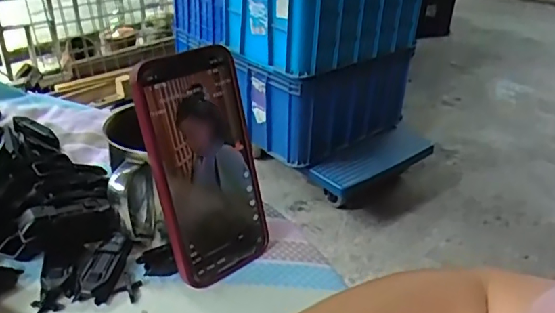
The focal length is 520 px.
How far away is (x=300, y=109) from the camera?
1675mm

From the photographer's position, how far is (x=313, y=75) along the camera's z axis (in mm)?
1612

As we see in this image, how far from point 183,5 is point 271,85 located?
111.2 cm

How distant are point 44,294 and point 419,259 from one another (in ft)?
4.750

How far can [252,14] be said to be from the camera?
173.6cm

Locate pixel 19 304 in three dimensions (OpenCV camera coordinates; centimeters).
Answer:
(-17.5, 10.0, 35.5)

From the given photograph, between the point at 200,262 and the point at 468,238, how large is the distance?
151.1 cm

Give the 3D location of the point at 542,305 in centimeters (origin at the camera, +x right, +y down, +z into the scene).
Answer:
(14.1, 8.0, 27.9)

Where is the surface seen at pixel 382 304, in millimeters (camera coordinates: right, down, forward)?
(58, 83, 293)

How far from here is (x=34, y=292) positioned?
1.196 ft

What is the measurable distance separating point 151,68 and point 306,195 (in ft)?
5.562

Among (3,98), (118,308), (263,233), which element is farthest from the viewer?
(3,98)

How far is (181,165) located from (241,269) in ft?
0.312

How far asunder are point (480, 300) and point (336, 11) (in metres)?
1.367

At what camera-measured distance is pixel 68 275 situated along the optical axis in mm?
363

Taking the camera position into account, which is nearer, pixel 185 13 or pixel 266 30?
pixel 266 30

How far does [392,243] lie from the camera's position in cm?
170.5

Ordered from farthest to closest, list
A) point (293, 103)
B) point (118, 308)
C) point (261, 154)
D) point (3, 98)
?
point (261, 154) > point (293, 103) > point (3, 98) > point (118, 308)

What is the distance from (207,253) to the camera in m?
0.374

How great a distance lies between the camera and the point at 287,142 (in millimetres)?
1804

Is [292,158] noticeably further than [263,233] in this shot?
Yes

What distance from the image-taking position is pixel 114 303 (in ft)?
1.175

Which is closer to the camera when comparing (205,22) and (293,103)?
(293,103)
